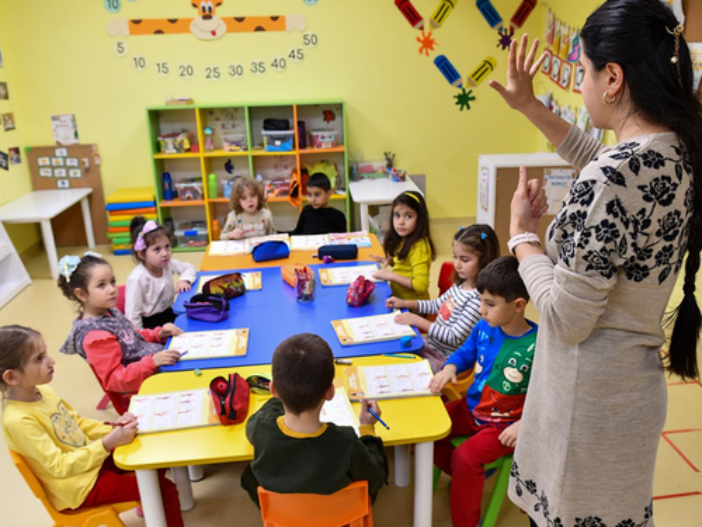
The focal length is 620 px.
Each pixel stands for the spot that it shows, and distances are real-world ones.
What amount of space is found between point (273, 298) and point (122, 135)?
13.1 ft

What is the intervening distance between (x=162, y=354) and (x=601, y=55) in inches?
68.1

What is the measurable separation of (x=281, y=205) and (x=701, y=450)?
175 inches

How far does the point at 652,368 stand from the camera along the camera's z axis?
132 centimetres

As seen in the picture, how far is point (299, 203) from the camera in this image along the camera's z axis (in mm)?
5792

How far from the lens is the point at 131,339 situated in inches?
101

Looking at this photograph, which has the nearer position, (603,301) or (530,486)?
(603,301)

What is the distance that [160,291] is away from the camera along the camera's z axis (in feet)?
10.3

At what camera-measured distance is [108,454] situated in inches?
78.2

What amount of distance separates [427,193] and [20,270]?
378cm

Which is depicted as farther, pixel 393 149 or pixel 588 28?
pixel 393 149

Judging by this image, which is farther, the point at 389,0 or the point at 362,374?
the point at 389,0

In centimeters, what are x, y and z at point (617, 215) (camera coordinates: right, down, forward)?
(49, -9, 114)

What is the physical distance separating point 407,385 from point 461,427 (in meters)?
0.38

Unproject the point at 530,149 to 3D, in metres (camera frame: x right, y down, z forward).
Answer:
(1.83, -1.16, 6.30)

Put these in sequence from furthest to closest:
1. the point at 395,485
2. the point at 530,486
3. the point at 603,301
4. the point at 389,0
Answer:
the point at 389,0
the point at 395,485
the point at 530,486
the point at 603,301

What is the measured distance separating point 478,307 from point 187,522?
4.66 ft

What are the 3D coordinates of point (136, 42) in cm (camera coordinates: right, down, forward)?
(-198, -204, 584)

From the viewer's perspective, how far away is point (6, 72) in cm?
579

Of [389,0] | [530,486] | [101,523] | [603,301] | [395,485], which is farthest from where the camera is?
[389,0]

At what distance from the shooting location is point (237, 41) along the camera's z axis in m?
5.86

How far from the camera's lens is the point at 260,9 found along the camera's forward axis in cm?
577

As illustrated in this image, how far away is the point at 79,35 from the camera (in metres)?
5.81
